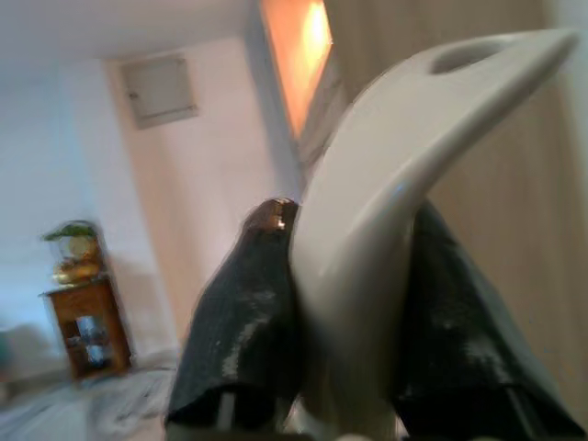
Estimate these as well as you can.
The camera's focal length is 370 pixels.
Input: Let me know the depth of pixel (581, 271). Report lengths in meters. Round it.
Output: 0.78 m.
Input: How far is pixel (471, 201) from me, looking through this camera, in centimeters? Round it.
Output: 75 cm.
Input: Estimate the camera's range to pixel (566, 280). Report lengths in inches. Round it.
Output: 31 in.
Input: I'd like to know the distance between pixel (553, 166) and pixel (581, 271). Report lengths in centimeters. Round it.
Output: 23 cm.
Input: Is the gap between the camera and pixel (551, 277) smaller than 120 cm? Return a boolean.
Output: True
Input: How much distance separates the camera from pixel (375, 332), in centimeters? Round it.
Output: 6 cm.
